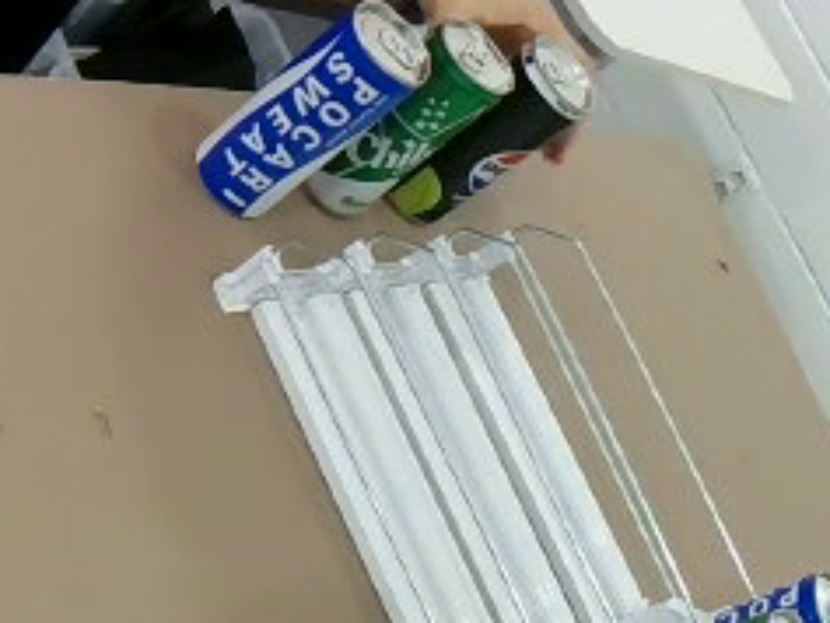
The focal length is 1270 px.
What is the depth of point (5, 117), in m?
0.57
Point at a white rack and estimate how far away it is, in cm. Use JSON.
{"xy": [516, 589], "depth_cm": 70.1}
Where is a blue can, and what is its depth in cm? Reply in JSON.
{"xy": [365, 61], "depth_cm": 59.9}
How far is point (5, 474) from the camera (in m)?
0.49
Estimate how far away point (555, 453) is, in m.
0.79
